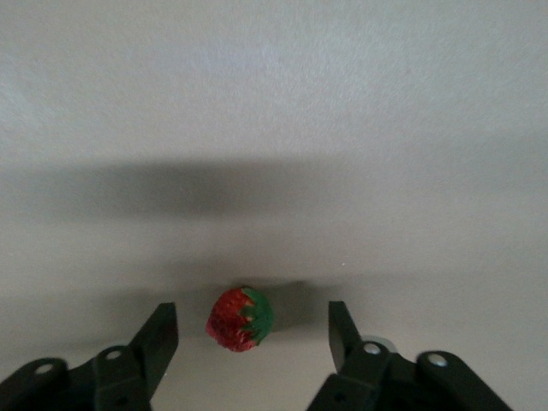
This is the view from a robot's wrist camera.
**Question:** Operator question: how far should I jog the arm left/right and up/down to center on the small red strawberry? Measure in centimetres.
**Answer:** About 0.6 cm left and 0.7 cm up.

